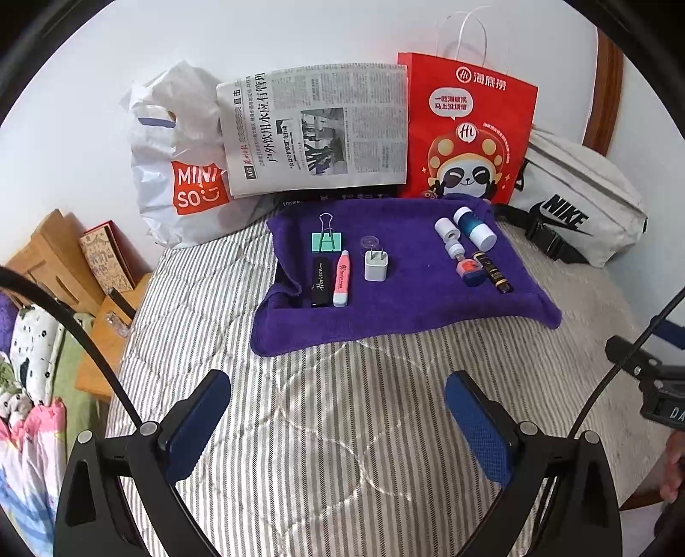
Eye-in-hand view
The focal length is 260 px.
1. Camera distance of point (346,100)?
Roughly 29.1 cm.
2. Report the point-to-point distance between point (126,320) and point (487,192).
Roughly 85.2 cm.
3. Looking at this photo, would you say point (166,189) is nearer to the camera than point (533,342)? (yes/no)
No.
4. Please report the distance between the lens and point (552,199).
Roughly 33.6 cm.
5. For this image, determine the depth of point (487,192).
Roughly 39.9 cm.
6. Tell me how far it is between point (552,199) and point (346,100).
Roughly 39.6 cm.
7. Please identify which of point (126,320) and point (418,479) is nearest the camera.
Point (418,479).
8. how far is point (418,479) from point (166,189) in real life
Roughly 48.4 cm.
